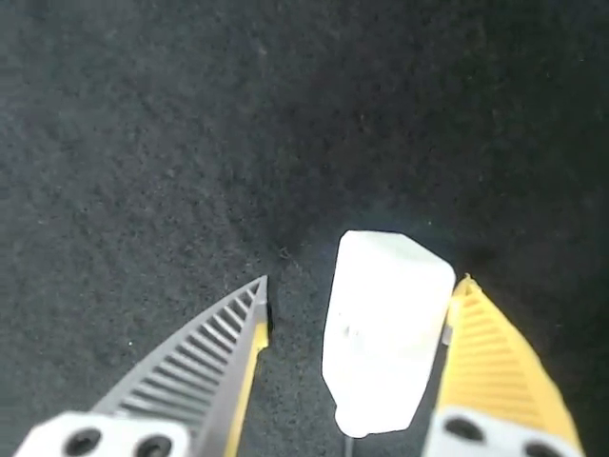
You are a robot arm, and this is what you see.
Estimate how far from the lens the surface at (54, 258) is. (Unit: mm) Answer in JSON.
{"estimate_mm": 148}
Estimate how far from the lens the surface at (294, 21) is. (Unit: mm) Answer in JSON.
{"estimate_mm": 122}
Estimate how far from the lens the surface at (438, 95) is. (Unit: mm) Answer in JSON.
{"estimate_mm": 122}
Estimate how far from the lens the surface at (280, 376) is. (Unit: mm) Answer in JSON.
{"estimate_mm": 147}
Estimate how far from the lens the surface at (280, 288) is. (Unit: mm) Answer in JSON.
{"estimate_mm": 140}
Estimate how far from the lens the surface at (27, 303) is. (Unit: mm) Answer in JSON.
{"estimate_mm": 153}
